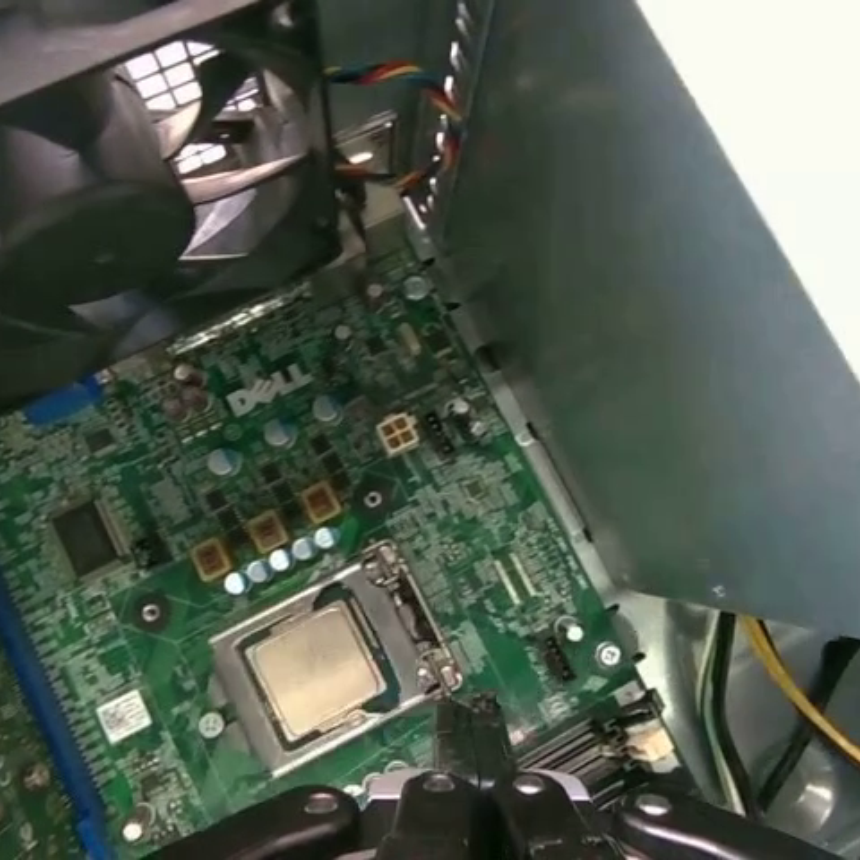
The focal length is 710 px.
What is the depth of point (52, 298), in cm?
13.4
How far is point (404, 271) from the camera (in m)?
0.24
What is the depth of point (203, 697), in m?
0.21
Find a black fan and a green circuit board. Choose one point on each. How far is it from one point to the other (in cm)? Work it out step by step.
Black fan: pixel (31, 249), depth ≈ 11.8 cm
Green circuit board: pixel (334, 407), depth ≈ 22.1 cm
Difference across the image ≈ 4.4 cm
Depth difference = 22.1 - 11.8 = 10.3 cm
Straight-line distance = sqrt(difference across the image^2 + depth difference^2) = sqrt(4.4^2 + 10.3^2) = 11.2 cm
